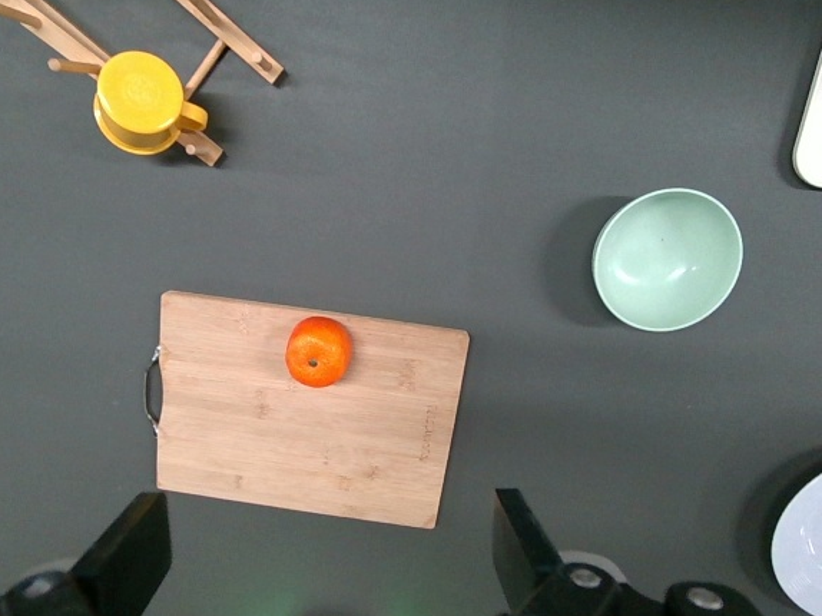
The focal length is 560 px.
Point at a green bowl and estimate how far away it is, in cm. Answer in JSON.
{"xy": [668, 254], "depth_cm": 55.7}
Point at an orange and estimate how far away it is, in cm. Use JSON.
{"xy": [321, 347], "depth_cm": 53.5}
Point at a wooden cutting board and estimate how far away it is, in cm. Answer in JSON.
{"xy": [355, 447], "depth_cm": 62.4}
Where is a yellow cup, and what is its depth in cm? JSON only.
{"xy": [142, 111], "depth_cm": 45.8}
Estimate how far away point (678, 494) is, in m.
0.628
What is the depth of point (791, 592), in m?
0.616
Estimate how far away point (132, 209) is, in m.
0.585
